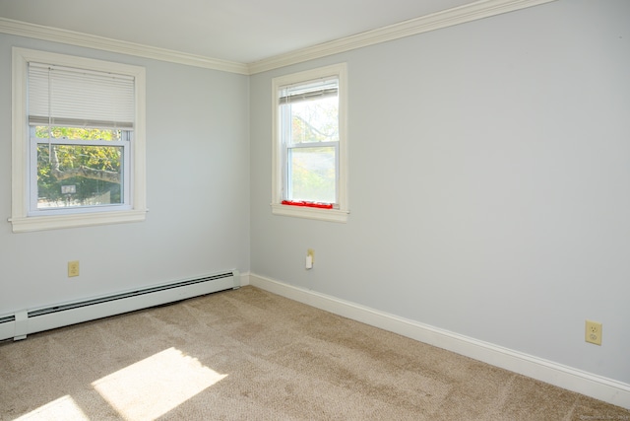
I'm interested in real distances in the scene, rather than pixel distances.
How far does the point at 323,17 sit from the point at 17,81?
2.29 m

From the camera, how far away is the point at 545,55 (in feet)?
8.27

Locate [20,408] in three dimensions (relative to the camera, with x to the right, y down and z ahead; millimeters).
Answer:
(-1556, 1044, 2277)

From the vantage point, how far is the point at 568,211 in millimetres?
2471

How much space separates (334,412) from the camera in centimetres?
227

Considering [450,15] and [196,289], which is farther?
[196,289]

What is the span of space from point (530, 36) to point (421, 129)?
88 cm

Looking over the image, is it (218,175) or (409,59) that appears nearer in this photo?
(409,59)

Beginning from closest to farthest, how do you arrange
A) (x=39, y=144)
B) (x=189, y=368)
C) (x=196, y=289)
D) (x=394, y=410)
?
(x=394, y=410)
(x=189, y=368)
(x=39, y=144)
(x=196, y=289)

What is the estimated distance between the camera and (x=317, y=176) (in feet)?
13.2

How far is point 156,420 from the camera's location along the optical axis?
7.20 feet

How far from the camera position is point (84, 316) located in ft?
11.4

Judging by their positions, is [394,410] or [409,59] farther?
[409,59]

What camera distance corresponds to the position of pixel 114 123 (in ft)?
12.1

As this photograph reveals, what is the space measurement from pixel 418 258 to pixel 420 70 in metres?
1.37

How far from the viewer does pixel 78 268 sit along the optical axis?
355 centimetres

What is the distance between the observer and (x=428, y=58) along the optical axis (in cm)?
308

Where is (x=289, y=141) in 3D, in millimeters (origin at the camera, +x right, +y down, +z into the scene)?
(-248, -682, 4270)

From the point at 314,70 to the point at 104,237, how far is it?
2.32 meters

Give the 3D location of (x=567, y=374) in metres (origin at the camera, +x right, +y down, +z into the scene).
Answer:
(1.47, 0.95, 2.51)

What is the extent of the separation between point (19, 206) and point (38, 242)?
31 cm

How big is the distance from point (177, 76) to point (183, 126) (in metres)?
0.46

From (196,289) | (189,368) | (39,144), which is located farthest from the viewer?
(196,289)
